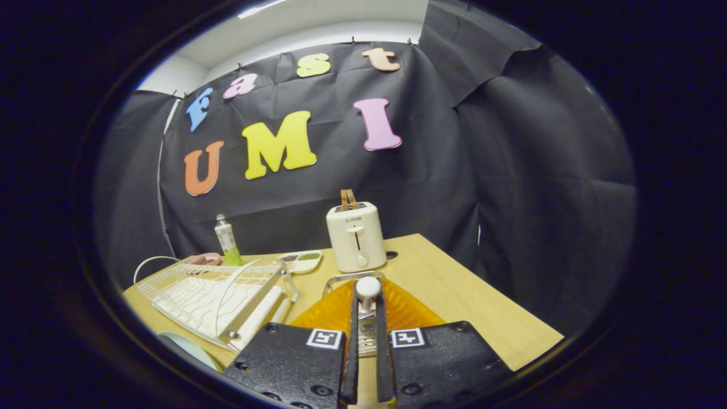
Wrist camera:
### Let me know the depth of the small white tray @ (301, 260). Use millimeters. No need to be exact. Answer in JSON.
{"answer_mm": 493}

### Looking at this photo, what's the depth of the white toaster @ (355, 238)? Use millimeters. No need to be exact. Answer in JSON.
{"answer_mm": 385}

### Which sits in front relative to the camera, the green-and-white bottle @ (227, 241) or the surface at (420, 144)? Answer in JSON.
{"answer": "green-and-white bottle @ (227, 241)"}

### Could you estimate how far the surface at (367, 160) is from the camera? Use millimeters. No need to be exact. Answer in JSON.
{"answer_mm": 723}

